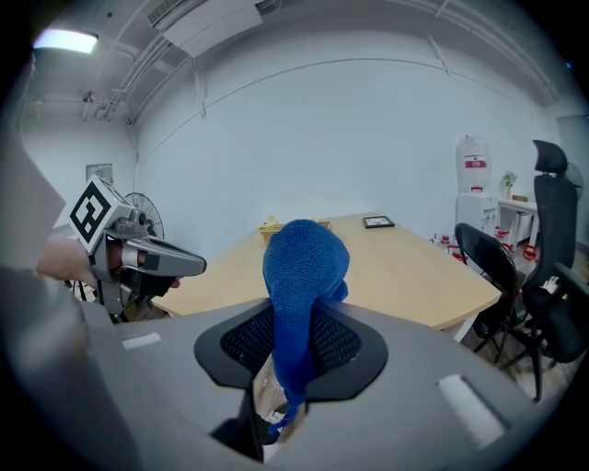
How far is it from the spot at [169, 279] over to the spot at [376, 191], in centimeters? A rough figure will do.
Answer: Straight line: 123 centimeters.
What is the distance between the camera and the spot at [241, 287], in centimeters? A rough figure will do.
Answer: The spot at [241, 287] sits about 38 centimeters away.
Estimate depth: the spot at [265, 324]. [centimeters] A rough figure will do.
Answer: Close to 8 centimeters.
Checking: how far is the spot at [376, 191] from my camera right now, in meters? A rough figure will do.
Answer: Approximately 0.98 meters.
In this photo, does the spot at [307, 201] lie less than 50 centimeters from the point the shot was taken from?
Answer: No.
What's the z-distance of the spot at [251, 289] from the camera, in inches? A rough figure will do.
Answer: About 14 inches from the camera.
